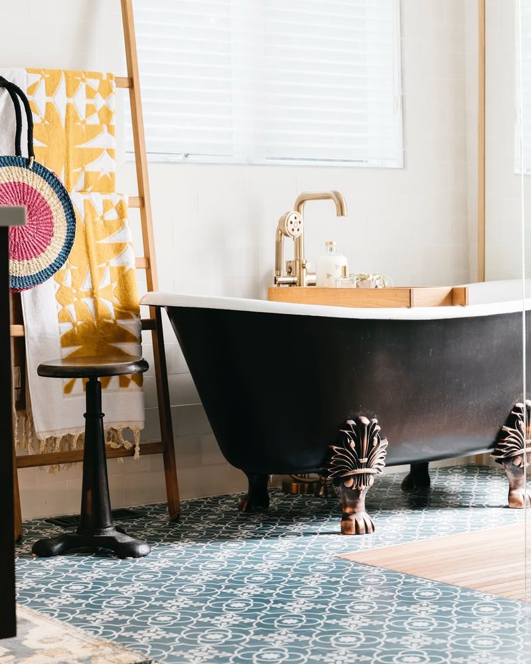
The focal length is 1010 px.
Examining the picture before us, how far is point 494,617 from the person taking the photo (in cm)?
230

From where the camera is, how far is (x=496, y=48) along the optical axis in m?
4.57

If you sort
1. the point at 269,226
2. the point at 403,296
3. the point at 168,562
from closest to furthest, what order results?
1. the point at 168,562
2. the point at 403,296
3. the point at 269,226

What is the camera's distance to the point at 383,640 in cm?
215

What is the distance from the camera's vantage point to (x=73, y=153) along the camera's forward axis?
349 centimetres

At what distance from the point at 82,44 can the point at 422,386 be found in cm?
175

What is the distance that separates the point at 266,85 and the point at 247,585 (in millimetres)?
2270

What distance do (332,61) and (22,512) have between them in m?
2.27

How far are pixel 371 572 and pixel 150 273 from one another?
1.43m

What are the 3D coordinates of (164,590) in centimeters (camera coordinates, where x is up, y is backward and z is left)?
(-67, -260, 26)

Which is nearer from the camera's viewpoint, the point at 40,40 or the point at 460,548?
the point at 460,548

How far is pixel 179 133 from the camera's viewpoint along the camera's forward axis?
13.0 feet

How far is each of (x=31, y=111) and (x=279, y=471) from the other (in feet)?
4.78

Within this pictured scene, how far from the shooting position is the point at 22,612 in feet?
7.88

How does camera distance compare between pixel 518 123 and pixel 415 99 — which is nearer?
pixel 518 123

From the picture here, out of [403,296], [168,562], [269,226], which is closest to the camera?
[168,562]

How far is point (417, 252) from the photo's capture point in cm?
455

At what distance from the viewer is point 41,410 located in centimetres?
336

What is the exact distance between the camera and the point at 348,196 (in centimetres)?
436

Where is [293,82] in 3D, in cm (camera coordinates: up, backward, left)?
(105, -423, -12)

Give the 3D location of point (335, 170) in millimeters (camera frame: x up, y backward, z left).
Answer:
(690, -4320, -300)

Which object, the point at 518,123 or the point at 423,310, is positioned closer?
the point at 518,123

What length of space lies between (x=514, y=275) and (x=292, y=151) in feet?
3.81
